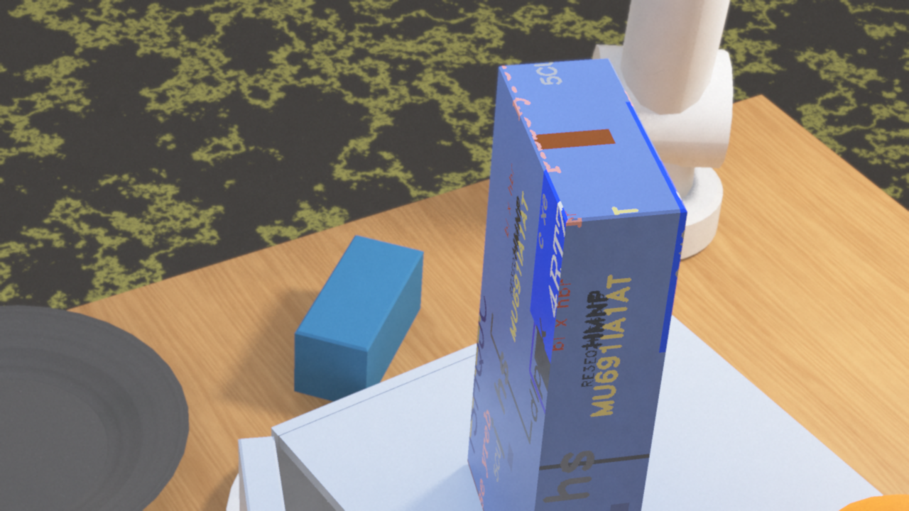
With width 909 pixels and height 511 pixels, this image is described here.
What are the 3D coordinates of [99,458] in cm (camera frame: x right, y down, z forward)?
(-20.0, 11.5, 113.0)

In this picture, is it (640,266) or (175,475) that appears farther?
(175,475)

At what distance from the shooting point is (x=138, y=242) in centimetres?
250.3

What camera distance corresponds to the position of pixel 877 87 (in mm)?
2884

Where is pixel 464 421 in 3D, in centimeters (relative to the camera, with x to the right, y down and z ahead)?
(0.4, 6.6, 79.8)

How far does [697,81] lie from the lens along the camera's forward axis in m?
1.233

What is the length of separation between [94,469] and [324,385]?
0.471 feet

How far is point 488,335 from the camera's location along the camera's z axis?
722mm

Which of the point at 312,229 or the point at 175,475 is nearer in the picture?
the point at 175,475

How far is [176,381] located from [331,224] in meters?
1.400

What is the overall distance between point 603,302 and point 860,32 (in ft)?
8.103

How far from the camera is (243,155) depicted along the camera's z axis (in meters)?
2.665

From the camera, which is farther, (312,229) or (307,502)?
(312,229)

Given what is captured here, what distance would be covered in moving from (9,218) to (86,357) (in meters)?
1.390

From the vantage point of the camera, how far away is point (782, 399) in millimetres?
1209

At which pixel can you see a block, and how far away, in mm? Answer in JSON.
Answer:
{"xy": [358, 319], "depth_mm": 1171}

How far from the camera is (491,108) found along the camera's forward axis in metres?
2.785

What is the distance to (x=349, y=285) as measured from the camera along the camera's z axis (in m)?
1.196
